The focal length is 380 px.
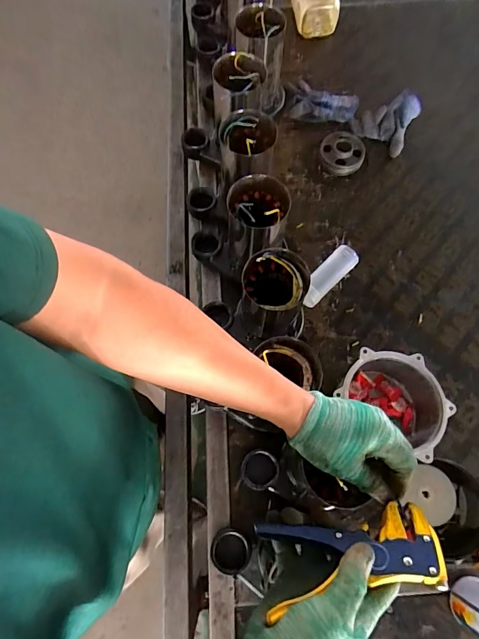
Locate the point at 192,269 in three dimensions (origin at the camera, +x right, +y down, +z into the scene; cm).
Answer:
(-8.6, -9.1, 69.1)

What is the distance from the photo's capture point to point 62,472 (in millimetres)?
312

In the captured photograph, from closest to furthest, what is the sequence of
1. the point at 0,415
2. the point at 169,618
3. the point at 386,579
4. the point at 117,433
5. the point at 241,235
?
the point at 0,415
the point at 386,579
the point at 117,433
the point at 169,618
the point at 241,235

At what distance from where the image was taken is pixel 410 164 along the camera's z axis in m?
0.80

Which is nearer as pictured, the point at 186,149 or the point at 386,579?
the point at 386,579

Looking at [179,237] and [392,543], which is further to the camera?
[179,237]

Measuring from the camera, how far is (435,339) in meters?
0.65

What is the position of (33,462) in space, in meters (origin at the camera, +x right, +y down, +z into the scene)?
(-0.154, 0.106, 0.282)

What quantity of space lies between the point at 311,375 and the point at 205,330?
0.20m

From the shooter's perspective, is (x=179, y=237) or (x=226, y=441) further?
(x=179, y=237)

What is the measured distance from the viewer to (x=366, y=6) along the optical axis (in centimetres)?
91.8

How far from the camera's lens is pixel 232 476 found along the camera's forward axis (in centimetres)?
57.9

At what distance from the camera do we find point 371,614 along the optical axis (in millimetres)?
321

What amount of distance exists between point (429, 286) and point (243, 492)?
0.48m

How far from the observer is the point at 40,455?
0.952ft

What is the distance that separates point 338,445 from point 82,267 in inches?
11.41

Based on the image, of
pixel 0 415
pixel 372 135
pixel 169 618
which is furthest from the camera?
pixel 372 135

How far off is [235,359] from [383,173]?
614 millimetres

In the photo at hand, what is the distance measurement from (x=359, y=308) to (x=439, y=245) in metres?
0.21

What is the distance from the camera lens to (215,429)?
61.4 cm

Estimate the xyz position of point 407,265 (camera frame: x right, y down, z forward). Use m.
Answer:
(0.314, -0.101, 0.708)

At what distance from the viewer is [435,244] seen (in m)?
0.72

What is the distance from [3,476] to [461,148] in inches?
38.36
